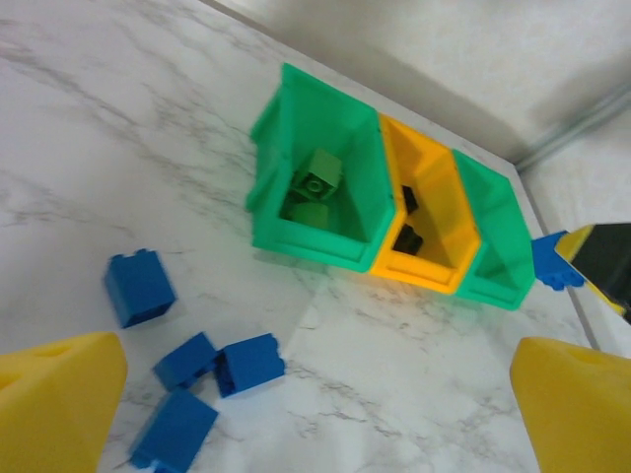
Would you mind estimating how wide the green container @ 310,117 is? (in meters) 0.141 meters.
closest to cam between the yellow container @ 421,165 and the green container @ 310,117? The green container.
